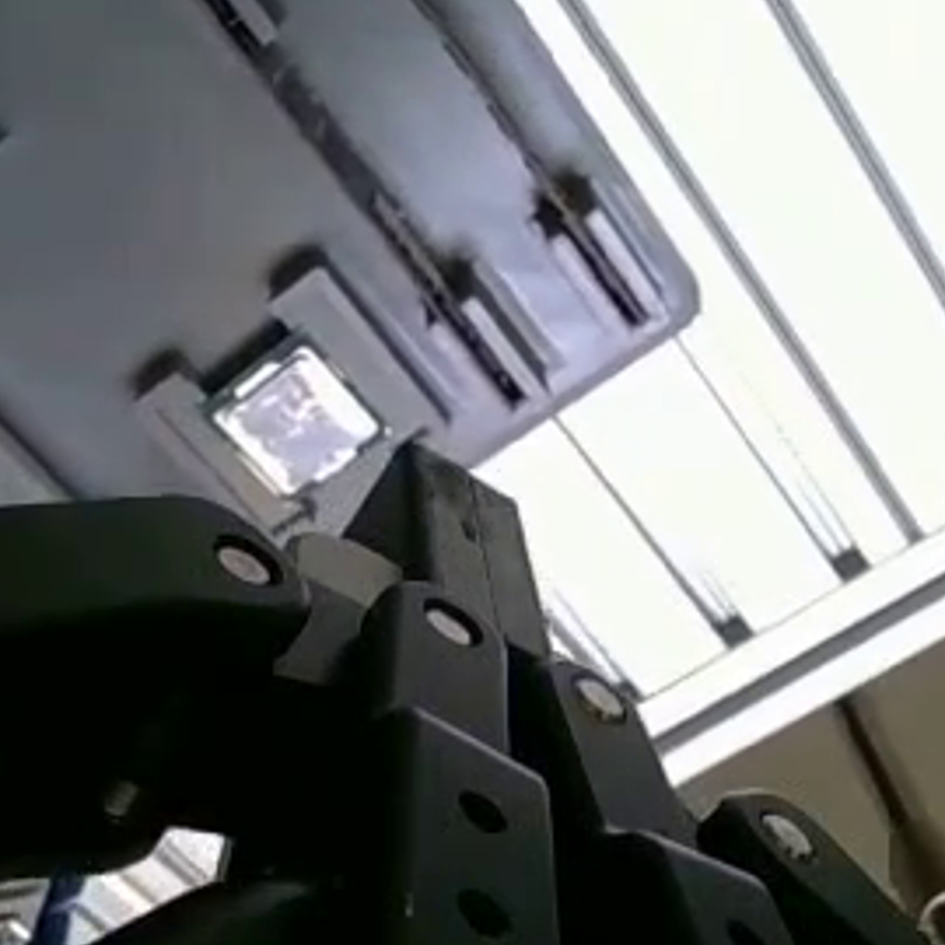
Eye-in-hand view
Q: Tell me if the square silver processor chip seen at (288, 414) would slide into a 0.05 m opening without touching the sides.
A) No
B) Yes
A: B)
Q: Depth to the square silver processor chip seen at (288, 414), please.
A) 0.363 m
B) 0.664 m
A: A)
